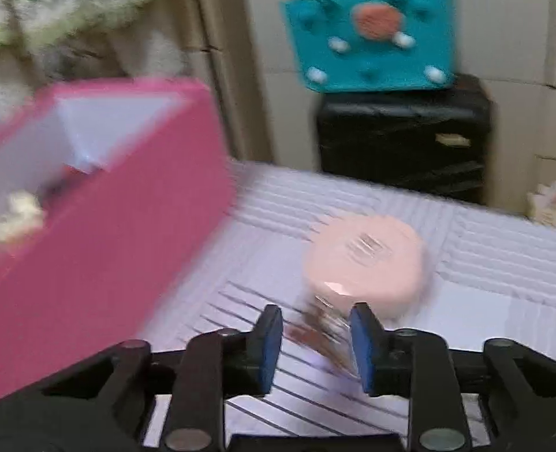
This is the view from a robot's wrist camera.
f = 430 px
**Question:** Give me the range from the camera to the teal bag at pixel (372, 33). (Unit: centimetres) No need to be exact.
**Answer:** 69cm.

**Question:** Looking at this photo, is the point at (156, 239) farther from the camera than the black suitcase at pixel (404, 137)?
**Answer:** No.

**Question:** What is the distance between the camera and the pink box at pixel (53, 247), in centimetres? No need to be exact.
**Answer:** 20cm.

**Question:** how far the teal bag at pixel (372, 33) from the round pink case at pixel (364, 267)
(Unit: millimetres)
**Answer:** 589mm.

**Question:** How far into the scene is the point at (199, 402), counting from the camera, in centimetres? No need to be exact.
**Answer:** 7cm.

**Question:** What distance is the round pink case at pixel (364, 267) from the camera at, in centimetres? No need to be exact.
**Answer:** 24cm.

